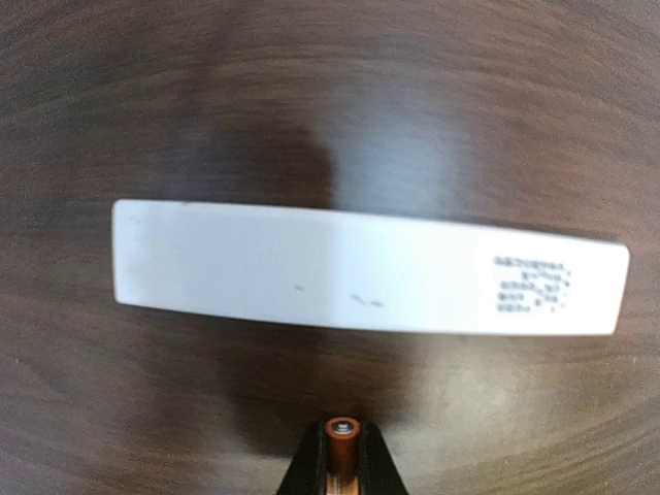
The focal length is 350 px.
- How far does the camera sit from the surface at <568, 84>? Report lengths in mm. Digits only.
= 78
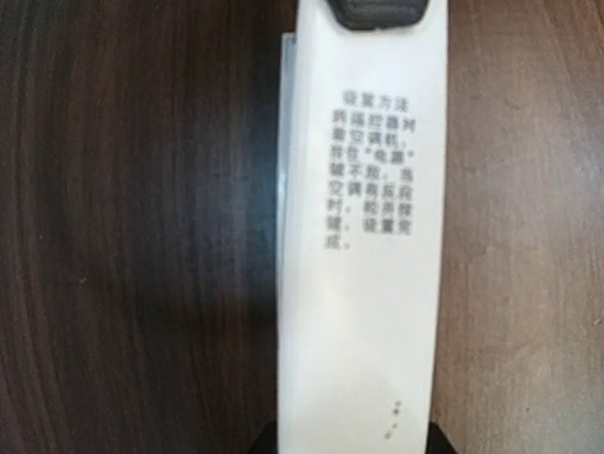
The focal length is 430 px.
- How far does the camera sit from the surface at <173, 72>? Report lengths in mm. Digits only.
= 114
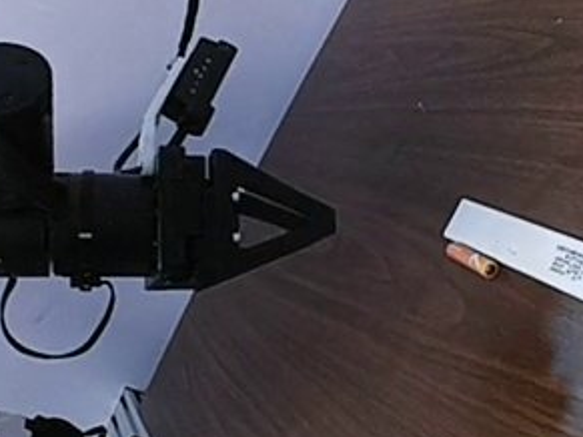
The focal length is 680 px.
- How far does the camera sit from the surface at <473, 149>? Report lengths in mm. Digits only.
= 463
